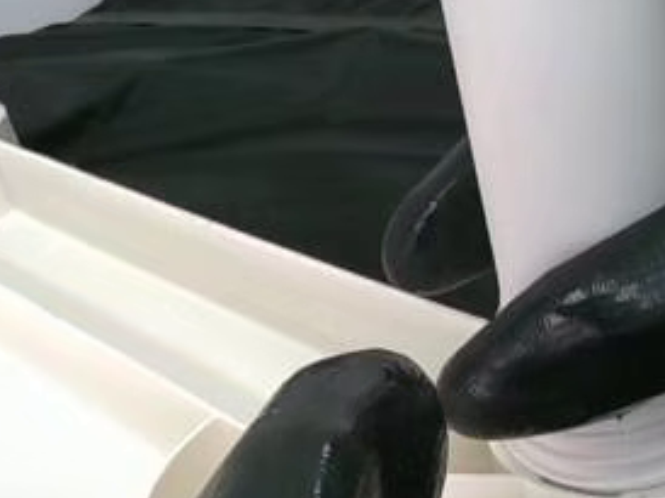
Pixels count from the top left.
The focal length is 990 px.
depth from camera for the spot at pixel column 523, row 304 5.8 inches from the camera.
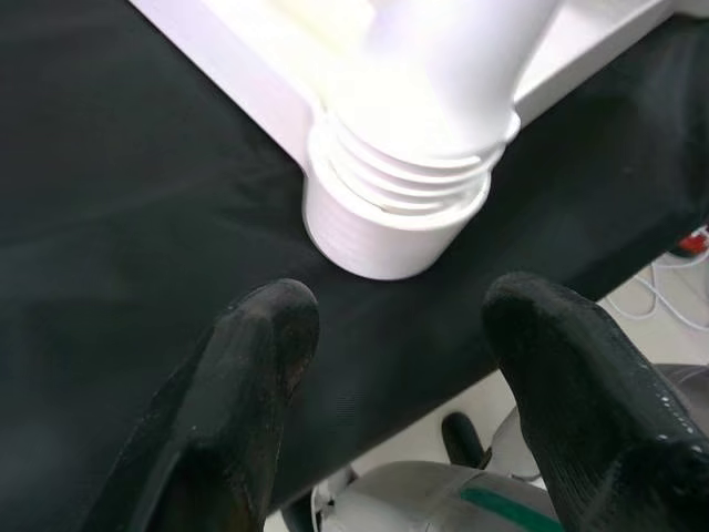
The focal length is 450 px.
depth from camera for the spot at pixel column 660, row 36 10.8 inches from the camera.
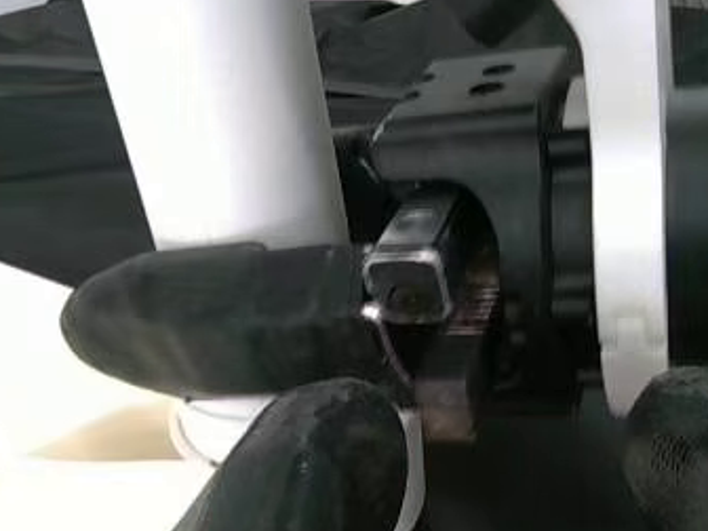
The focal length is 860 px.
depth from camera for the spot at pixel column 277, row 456 2.9 inches from the camera.
